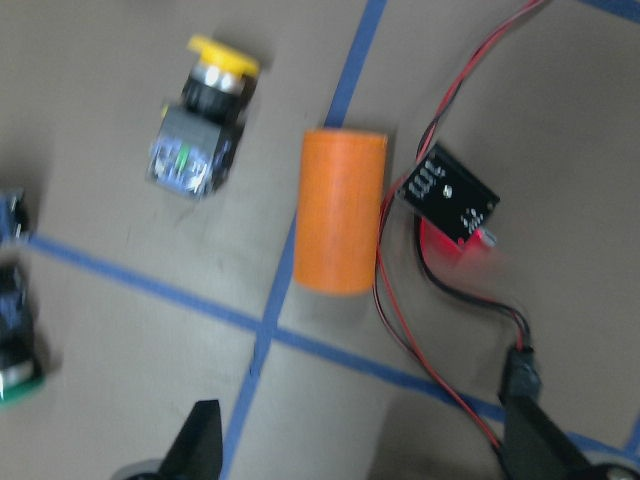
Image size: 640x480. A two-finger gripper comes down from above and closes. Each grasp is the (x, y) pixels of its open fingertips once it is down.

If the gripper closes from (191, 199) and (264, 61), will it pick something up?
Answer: Yes

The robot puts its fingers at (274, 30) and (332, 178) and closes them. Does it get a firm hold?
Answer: No

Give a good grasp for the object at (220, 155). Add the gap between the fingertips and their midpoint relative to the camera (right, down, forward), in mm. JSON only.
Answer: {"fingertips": [[162, 103], [252, 143]], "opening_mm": 57, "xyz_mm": [-66, -69, 268]}

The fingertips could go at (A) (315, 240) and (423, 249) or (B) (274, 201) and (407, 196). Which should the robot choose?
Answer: B

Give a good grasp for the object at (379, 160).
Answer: [[266, 208], [415, 210]]

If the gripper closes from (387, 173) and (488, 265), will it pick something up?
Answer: No

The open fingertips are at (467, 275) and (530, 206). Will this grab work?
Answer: No

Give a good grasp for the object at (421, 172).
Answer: [[412, 235], [490, 162]]

